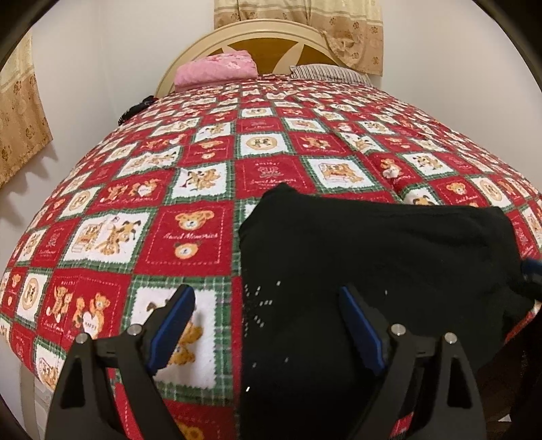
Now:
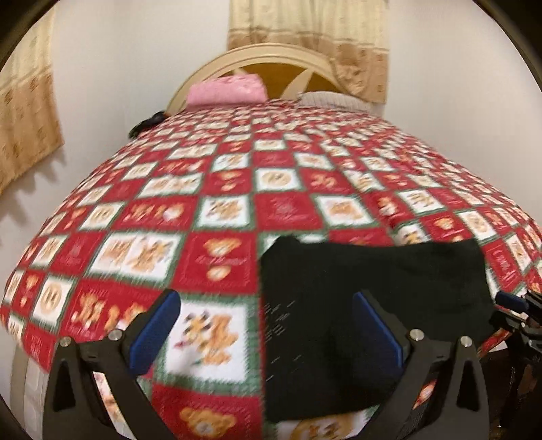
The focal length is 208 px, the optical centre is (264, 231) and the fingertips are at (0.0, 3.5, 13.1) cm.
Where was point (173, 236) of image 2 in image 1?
[143, 213]
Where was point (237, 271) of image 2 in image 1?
[209, 246]
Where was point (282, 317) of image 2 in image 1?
[262, 305]
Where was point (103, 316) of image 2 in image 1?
[71, 308]
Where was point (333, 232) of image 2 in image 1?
[329, 195]
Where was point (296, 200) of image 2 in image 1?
[284, 163]
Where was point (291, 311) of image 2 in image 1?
[273, 297]
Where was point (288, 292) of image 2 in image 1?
[268, 271]
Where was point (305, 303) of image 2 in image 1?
[290, 286]
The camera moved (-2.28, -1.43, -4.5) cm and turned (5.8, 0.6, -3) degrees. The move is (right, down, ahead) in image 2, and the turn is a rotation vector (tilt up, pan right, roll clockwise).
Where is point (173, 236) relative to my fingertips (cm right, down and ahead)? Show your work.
Same point in image 1: (143, 213)
Lens distortion: too large to triangulate
Depth ~ 26.4 cm
Right of the camera ~ -12.4 cm
Down from the camera ~ 0.8 cm
Offset = (right, down, depth) - fingertips = (-12.4, 0.8, 26.4) - (0.0, 3.5, 13.1) = (-12.4, -2.7, 13.3) cm
Between the fingers? no
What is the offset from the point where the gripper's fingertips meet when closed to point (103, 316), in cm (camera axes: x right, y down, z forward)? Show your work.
Same point in image 1: (71, 308)
Lens distortion: too large to triangulate
Depth ~ 16.5 cm
Right of the camera ~ -18.0 cm
Down from the camera ~ 9.5 cm
Offset = (right, down, depth) - fingertips = (-18.0, 9.5, 16.5) - (0.0, 3.5, 13.1) = (-18.0, 6.0, 3.4) cm
Between the fingers? no
